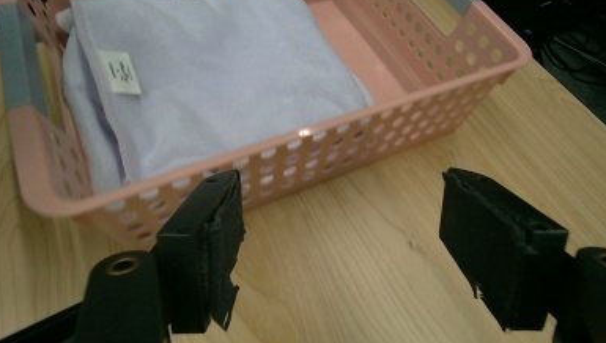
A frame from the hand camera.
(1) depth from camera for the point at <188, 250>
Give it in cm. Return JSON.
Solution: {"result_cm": 6.6}
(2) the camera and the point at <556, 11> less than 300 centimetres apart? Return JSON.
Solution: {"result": true}
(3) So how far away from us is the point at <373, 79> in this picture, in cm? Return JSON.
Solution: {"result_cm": 31.2}
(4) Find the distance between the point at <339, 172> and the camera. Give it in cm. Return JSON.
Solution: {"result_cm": 24.9}
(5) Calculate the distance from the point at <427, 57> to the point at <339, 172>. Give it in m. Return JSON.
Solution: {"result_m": 0.139}
